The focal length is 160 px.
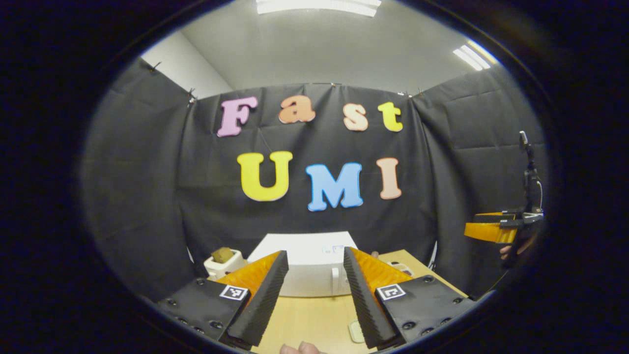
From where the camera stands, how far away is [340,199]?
3.290ft

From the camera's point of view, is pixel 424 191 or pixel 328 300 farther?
pixel 424 191

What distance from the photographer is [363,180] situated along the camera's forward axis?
1026 mm

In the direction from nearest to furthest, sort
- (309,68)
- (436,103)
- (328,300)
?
(328,300) → (436,103) → (309,68)

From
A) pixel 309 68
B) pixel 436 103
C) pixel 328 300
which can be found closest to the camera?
pixel 328 300

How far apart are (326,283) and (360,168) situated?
0.814 m

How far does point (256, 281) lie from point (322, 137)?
1.012 metres

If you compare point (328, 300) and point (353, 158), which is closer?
point (328, 300)

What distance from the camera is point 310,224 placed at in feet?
3.141

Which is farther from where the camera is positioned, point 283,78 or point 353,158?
point 283,78

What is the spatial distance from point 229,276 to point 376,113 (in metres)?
1.329

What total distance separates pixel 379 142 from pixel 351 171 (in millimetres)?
346

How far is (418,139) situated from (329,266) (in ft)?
4.012

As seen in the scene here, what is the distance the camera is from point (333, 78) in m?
2.312

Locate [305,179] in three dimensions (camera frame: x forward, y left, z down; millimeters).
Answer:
(964, 59, -14)

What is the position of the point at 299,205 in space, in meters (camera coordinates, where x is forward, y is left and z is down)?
(0.952, 0.099, 0.168)

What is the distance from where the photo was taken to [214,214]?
829 mm

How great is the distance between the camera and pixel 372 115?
1068 millimetres

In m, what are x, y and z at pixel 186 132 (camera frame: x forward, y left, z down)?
(0.831, 0.971, -0.422)

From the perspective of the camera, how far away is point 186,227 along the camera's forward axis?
766mm

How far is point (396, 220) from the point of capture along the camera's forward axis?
101.5 centimetres

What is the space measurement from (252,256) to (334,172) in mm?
730

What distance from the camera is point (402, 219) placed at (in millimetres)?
1017
